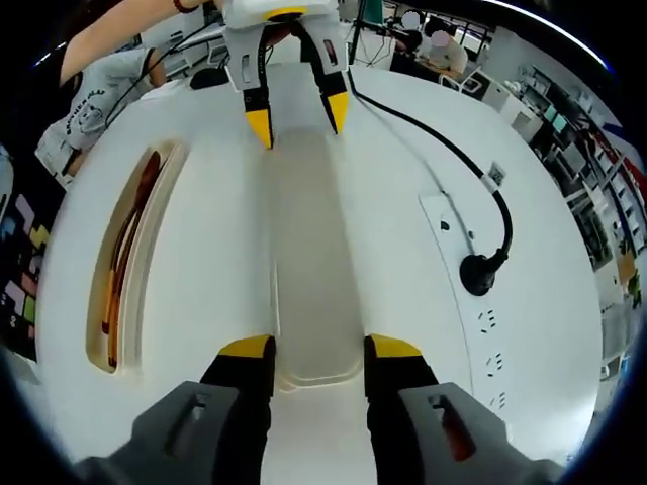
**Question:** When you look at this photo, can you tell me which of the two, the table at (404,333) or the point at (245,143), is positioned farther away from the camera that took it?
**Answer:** The point at (245,143)

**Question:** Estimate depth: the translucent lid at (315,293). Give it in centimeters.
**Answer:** 12.8 centimetres

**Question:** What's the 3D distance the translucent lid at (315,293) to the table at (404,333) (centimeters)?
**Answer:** 6.8 centimetres

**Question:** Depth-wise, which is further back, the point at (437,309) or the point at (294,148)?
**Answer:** The point at (294,148)

